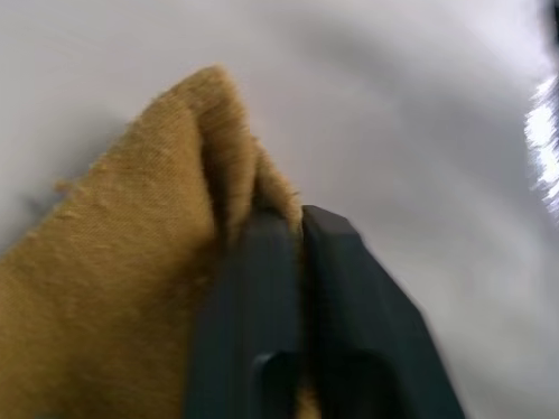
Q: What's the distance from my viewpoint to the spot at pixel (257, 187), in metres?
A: 0.092 metres
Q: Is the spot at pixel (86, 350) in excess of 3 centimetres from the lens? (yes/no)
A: Yes
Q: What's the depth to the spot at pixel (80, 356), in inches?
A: 3.1 inches
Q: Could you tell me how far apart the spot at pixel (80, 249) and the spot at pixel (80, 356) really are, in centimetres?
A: 1.9 centimetres
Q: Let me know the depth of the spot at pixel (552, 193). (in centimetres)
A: 23.1 centimetres
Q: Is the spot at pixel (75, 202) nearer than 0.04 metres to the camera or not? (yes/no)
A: No
